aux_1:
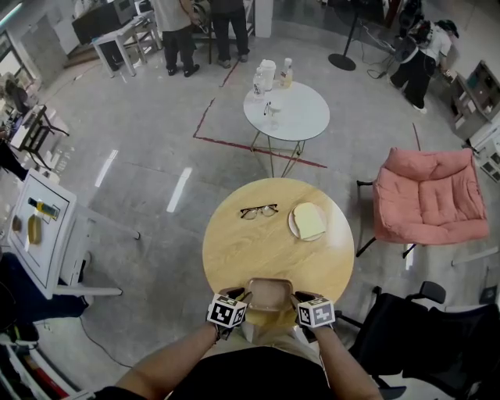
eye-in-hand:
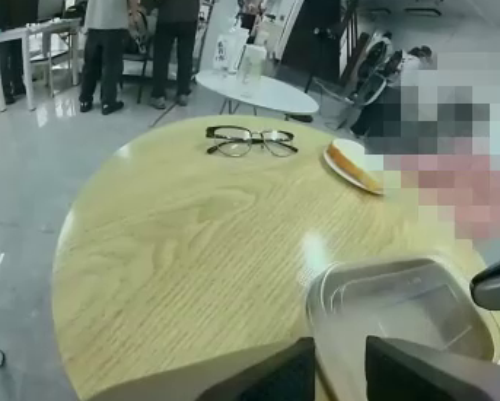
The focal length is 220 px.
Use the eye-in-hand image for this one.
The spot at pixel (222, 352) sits 0.13 m from the camera.
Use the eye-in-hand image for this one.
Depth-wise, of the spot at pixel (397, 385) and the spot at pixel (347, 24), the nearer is the spot at pixel (397, 385).
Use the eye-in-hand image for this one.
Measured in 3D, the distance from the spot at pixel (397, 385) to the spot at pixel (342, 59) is 5.46 m.
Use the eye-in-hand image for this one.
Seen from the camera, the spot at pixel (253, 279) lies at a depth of 0.18 m.
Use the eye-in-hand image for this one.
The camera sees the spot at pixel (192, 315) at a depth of 0.15 m.
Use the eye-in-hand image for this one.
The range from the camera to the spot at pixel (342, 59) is 4.15 m.
